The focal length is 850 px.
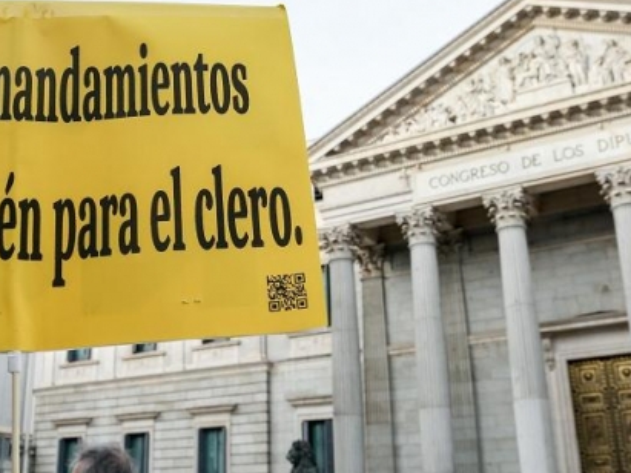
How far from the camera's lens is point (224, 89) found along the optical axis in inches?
150

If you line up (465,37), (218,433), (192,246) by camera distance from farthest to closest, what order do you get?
(218,433), (465,37), (192,246)

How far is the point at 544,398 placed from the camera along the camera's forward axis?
22.0 m

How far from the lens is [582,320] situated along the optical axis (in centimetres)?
2515

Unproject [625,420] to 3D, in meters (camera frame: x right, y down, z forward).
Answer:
(8.42, 5.00, 24.20)

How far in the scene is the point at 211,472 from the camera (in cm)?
3017

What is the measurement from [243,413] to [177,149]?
2725cm

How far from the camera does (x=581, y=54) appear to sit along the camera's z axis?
24.1m

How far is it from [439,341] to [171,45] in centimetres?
2104

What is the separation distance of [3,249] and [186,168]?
0.83 metres

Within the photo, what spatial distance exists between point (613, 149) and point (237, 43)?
68.6ft

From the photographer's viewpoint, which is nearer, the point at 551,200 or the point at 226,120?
the point at 226,120

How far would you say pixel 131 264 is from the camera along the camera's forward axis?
348 centimetres

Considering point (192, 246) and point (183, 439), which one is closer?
point (192, 246)

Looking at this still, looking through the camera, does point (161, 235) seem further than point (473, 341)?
No

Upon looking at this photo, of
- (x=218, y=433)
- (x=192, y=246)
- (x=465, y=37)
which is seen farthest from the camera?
(x=218, y=433)

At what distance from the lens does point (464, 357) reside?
26.4 metres

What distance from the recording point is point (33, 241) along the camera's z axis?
3418mm

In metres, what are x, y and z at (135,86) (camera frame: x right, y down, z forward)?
(-0.81, -0.68, 3.79)

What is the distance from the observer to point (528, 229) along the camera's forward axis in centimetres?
2690

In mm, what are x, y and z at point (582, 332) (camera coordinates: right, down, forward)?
(7643, 2749, 25338)

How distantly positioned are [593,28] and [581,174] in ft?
13.8

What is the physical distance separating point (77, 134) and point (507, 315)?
20.6 m
